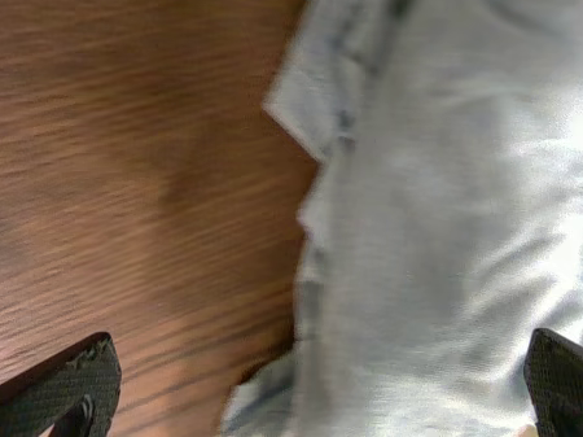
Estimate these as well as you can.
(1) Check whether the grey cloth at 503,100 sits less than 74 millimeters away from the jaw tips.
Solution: no
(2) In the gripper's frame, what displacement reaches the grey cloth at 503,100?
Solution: 59 millimeters right, 42 millimeters up, 69 millimeters forward
